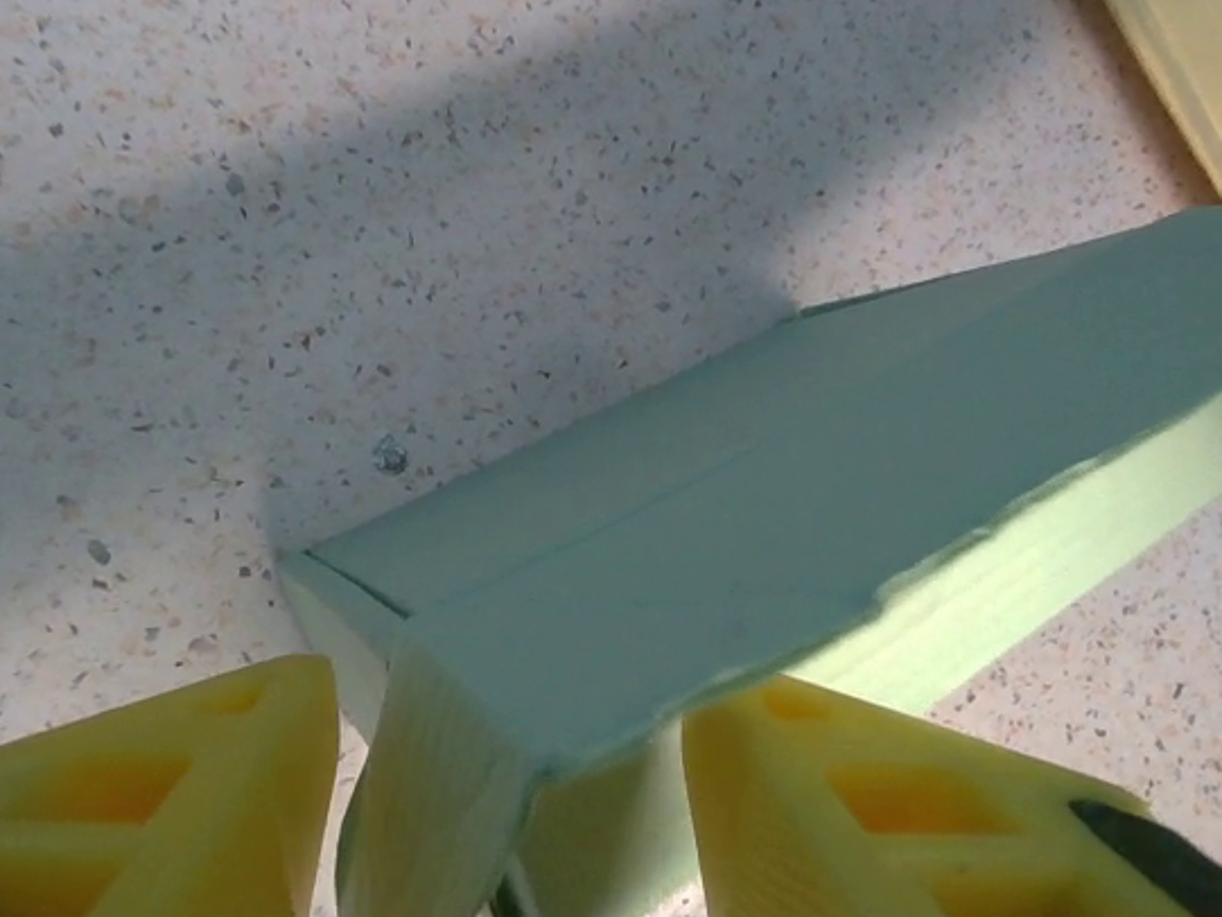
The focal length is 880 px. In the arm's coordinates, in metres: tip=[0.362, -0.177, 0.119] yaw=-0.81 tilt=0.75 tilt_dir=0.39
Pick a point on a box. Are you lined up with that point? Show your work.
Box: pixel (793, 495)
Going straight down, the gripper lands at: (511, 703)
Offset right in the image ≈ 0.027 m
Offset up in the image ≈ 0.021 m
Image right, in the arm's axes = (cos(yaw), sin(yaw)) = (cos(-0.81), sin(-0.81)) = (0.689, -0.724)
Image up, in the arm's axes = (-sin(yaw), cos(yaw)) = (0.724, 0.689)
Move = offset right · image right + offset up · image up = 0.027 · (0.689, -0.724) + 0.021 · (0.724, 0.689) = (0.034, -0.005) m
New position = tip + move = (0.362, -0.177) + (0.034, -0.005) = (0.396, -0.182) m
Distance to move = √(0.034² + (-0.005)²) = 0.034 m
Lined up (within 0.02 m)? 0.034 ≥ 0.02, so no
